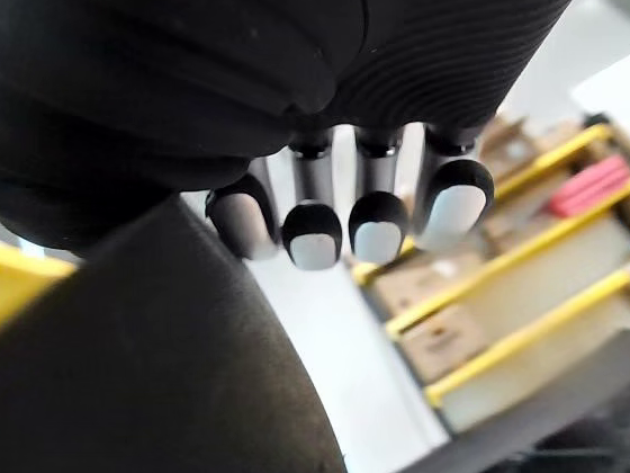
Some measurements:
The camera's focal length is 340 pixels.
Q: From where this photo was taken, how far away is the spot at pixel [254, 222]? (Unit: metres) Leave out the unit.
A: 0.097
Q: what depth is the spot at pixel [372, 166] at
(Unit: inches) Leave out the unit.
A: 4.4
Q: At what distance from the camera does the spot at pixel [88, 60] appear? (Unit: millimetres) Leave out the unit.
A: 46
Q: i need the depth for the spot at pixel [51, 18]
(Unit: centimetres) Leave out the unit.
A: 4.2
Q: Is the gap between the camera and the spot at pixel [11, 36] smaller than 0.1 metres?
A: yes
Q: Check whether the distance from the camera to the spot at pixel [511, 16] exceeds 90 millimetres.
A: no
